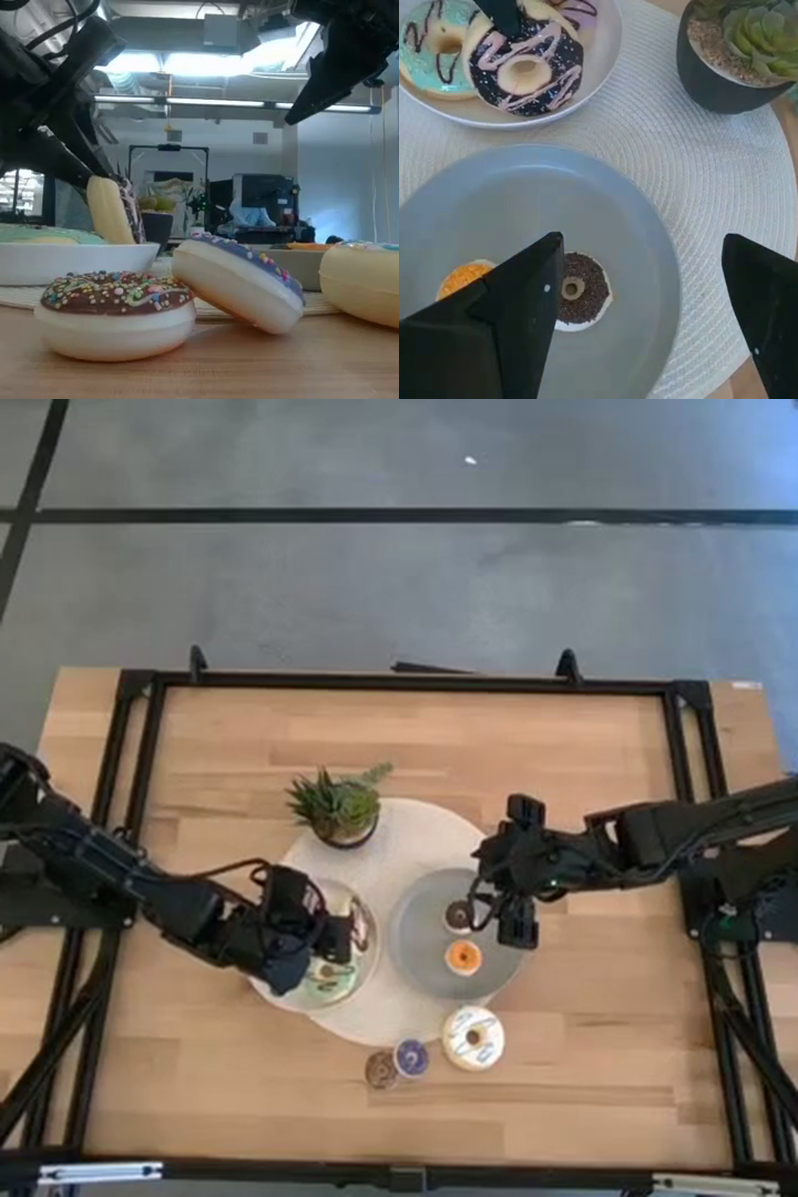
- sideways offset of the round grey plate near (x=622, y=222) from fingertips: left: 3 millimetres
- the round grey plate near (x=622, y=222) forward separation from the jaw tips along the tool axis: 147 millimetres
